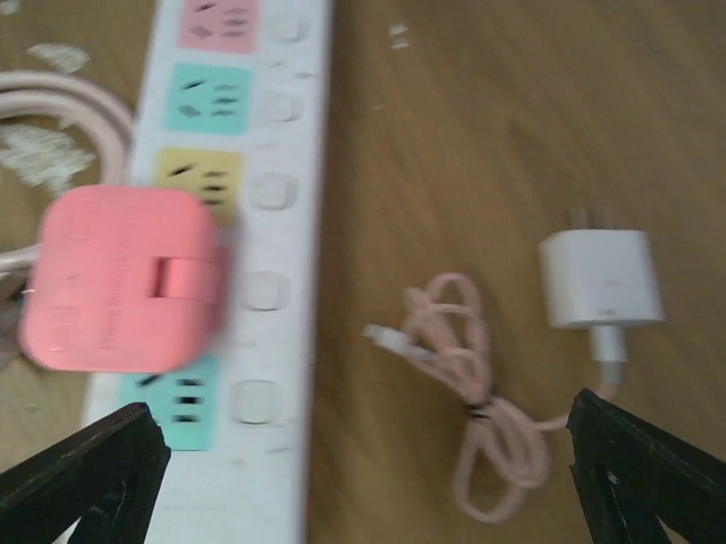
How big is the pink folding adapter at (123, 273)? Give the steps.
Actual size ≈ 6.4 cm
Edge pixels: (118, 371), (129, 187)
Size in pixels = √((129 - 118)² + (371 - 187)²) = 184 px
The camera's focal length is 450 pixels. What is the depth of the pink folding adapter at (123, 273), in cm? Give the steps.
Distance = focal length · actual size / size in pixels = 450 · 6.4 / 184 = 15.7 cm
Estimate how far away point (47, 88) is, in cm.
21.3
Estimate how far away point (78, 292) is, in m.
0.15
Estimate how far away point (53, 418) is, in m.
0.18
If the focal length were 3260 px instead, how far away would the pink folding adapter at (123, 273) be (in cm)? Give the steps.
Distance = focal length · actual size / size in pixels = 3260 · 6.4 / 184 = 113.4 cm
